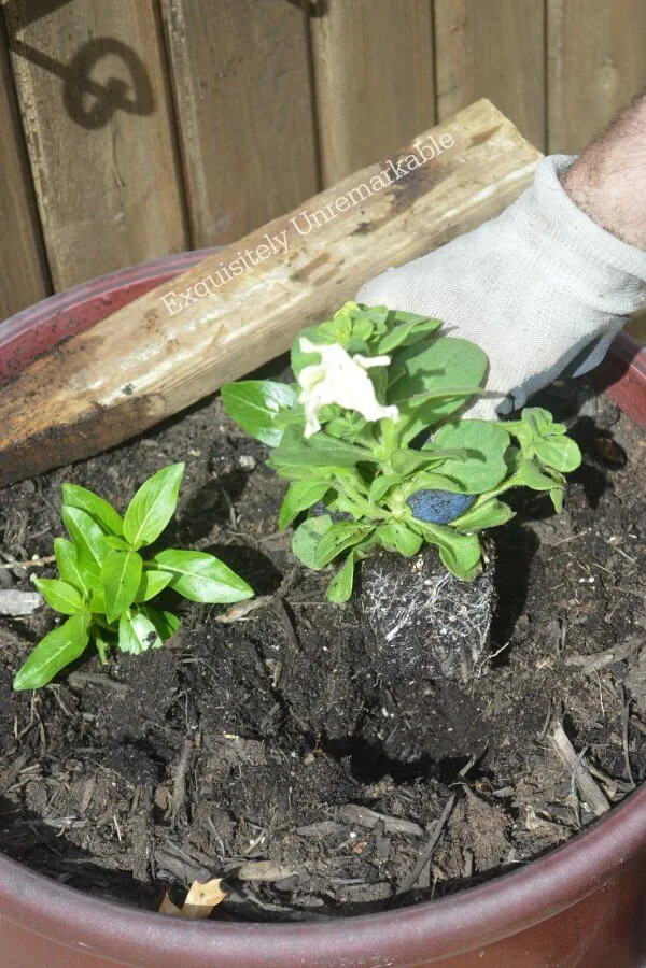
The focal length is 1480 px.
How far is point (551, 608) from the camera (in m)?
0.86
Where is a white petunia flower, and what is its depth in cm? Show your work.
Location: (339, 384)
Opposite edges: (300, 372), (398, 411)
Size in pixels = √((398 - 300)² + (411 - 372)²) = 105 px
True size ≈ 4.6 cm
Distance from the camera = focal length · true size / size in pixels = 1480 · 4.6 / 105 = 64.8 cm
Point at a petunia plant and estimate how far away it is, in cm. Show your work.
Location: (393, 444)
Opposite edges: (222, 389), (561, 499)
Size in pixels = √((561 - 222)² + (499 - 389)²) = 356 px
True size ≈ 18.2 cm
Distance from the camera = focal length · true size / size in pixels = 1480 · 18.2 / 356 = 75.7 cm
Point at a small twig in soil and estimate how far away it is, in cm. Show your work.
Location: (627, 739)
Opposite edges: (622, 686), (631, 788)
Size in pixels = √((631 - 622)² + (788 - 686)²) = 102 px
True size ≈ 5.5 cm
Distance from the camera = focal length · true size / size in pixels = 1480 · 5.5 / 102 = 79.8 cm
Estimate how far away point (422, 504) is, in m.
0.78
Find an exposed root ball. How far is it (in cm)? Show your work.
Location: (425, 616)
Opposite edges: (361, 566), (483, 663)
Size in pixels = √((483 - 361)² + (663 - 566)²) = 156 px
True size ≈ 8.7 cm
Distance from the camera = focal length · true size / size in pixels = 1480 · 8.7 / 156 = 82.5 cm
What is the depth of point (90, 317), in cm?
97.0
